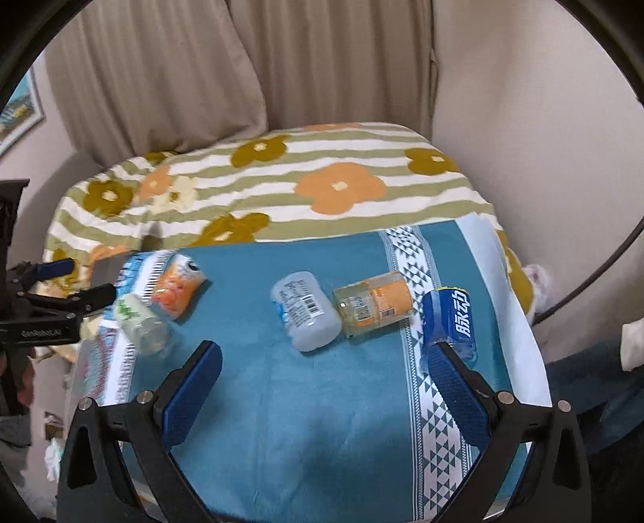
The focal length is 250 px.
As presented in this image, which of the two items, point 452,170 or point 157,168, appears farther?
point 157,168

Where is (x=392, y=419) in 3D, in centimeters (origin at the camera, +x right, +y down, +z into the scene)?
(7.6, 15.7, 22.8)

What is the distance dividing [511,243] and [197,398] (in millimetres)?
996

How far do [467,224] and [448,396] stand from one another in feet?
1.230

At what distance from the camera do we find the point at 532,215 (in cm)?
58.1

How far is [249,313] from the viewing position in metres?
0.324

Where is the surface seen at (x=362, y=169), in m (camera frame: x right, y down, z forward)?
(0.138, -0.368, 0.810)

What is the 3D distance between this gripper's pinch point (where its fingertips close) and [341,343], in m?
0.166

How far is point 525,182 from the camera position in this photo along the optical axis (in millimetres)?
574

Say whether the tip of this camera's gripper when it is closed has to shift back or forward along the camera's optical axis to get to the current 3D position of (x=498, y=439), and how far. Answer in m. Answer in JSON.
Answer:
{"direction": "back", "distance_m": 0.084}

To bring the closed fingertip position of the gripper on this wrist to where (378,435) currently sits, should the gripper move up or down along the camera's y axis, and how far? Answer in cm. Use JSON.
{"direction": "down", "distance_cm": 13.6}

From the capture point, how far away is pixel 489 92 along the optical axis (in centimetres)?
57.7

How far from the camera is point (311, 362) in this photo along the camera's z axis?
0.277 metres

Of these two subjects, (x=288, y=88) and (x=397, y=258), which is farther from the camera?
(x=288, y=88)

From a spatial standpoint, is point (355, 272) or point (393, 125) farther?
point (393, 125)

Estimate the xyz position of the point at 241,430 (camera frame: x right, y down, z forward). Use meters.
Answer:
(-0.092, 0.178, 0.231)

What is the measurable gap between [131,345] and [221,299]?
0.600 ft

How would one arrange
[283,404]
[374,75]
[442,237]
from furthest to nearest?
[374,75] → [442,237] → [283,404]

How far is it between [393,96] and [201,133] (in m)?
1.097

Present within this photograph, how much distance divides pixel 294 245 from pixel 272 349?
0.172 meters

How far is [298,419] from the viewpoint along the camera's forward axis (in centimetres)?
23.8

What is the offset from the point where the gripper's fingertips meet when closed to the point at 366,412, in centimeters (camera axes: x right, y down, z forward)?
(4.7, 11.3, 10.8)

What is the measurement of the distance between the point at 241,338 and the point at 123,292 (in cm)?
28.9

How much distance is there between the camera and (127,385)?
0.260m

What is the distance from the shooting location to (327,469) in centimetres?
20.1

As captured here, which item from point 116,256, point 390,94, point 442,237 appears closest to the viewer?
point 442,237

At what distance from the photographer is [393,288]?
259mm
